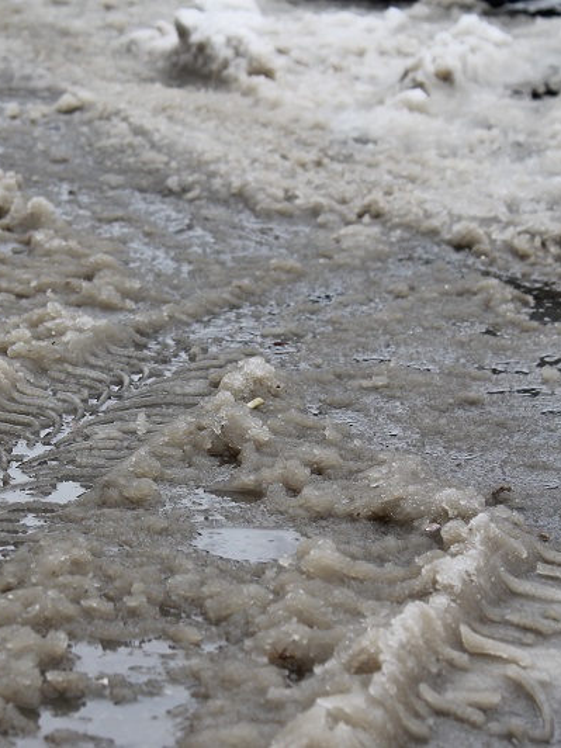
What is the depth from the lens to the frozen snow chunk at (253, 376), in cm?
352.9
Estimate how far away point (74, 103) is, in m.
6.328
